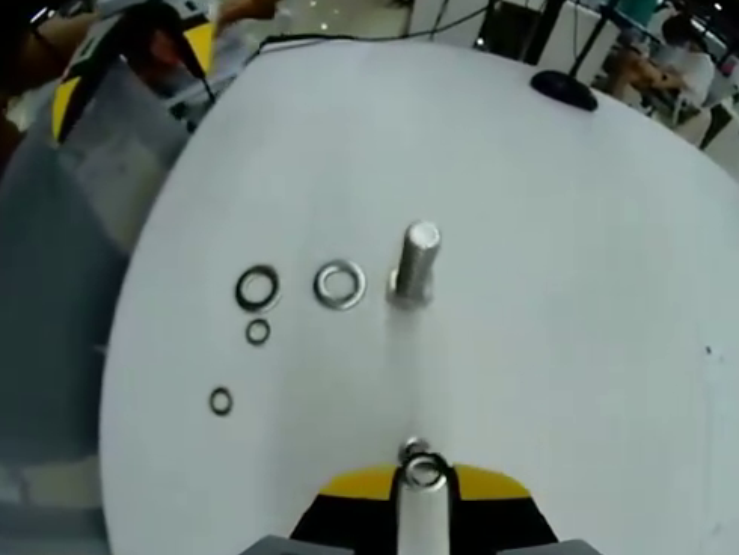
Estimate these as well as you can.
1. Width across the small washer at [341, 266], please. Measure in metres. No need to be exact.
around 0.03m
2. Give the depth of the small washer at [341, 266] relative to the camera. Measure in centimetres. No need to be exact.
around 21cm
